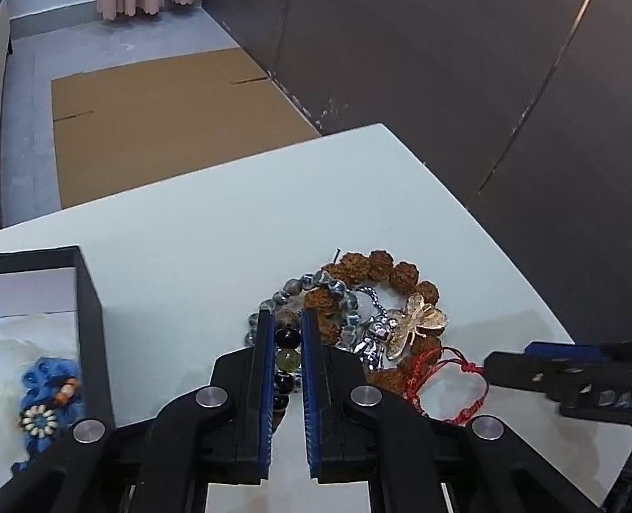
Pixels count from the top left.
Give me the depth of the spot at pixel x=71, y=6.
A: 72.7 cm B: 110.6 cm
B
Which one is closer up, the spot at pixel x=520, y=234 or the white table at pixel x=219, y=227?
A: the white table at pixel x=219, y=227 B: the spot at pixel x=520, y=234
A
What's the depth to the gold bee brooch at pixel x=419, y=321?
A: 10.5 cm B: 22.4 cm
B
Which one is more distant from the lens: the spot at pixel x=358, y=54 or the spot at pixel x=262, y=19?
A: the spot at pixel x=358, y=54 B: the spot at pixel x=262, y=19
B
I need to know: is the spot at pixel x=396, y=280 over 30 cm from the camera?
A: No B: Yes
A
